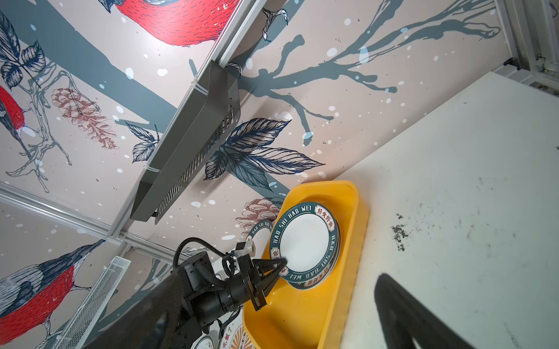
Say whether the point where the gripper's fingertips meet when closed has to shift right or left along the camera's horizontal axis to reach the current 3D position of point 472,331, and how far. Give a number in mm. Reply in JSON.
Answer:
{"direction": "right", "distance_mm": 240}

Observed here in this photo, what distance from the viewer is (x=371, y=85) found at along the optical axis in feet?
1.423

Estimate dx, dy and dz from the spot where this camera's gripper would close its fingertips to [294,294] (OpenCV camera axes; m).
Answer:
(0.038, 0.225, 0.375)

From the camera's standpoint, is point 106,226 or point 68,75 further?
point 106,226

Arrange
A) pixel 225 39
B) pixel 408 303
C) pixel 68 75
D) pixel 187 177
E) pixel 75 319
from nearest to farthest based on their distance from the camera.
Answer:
pixel 408 303
pixel 225 39
pixel 187 177
pixel 68 75
pixel 75 319

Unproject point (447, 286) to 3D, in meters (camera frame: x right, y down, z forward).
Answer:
(0.241, 0.153, 0.279)

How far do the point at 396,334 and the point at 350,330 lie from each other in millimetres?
336

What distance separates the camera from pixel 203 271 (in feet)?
1.271

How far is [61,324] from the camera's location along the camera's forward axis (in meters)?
0.599

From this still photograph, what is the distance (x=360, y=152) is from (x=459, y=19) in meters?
0.297

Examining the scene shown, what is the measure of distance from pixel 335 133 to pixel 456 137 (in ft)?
0.780

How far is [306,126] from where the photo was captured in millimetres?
505

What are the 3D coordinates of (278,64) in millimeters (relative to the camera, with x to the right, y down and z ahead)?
(0, -214, 417)

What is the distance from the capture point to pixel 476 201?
301 millimetres

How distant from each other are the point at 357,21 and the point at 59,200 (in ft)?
3.435

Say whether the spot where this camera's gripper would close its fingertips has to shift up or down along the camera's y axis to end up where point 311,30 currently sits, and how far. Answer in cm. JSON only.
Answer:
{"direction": "up", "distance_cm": 30.4}

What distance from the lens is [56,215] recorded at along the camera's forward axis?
69.7 cm

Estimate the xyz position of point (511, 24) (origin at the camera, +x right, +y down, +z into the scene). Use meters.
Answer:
(0.408, -0.243, 0.344)

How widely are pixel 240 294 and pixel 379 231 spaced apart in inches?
11.95

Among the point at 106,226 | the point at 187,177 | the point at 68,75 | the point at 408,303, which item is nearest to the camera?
the point at 408,303

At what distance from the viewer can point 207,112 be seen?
0.998 feet

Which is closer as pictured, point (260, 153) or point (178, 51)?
point (178, 51)

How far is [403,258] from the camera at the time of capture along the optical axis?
0.337 meters

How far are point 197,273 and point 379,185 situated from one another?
0.424 m

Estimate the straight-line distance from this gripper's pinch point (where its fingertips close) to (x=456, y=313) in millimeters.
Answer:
314

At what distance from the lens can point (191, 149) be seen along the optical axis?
35.1 centimetres

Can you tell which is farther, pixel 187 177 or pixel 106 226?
pixel 106 226
